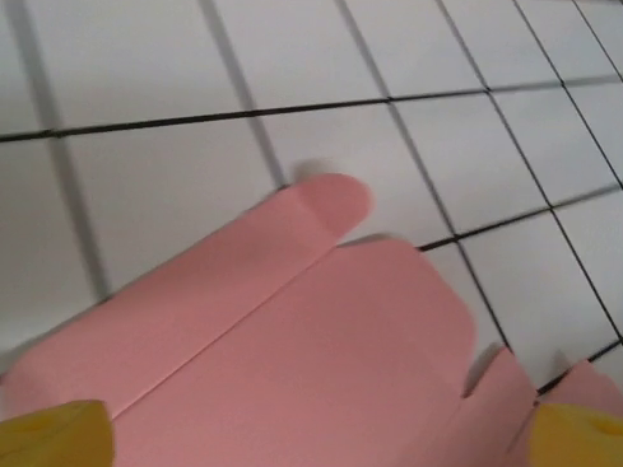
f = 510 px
depth to the sheet located at column 291, row 368 ... 22.9 centimetres
more distant: point column 201, row 306 or point column 380, row 330 ... point column 380, row 330
viewer distance to point column 82, row 36 ... 25.2 centimetres
point column 542, row 181 observed depth ... 36.5 centimetres
point column 108, row 41 vs point column 37, row 304 closest ... point column 37, row 304
point column 108, row 41 to the sheet located at column 291, row 368 dist ... 18.7 centimetres
point column 558, row 115 distance from viewpoint ... 40.9 centimetres
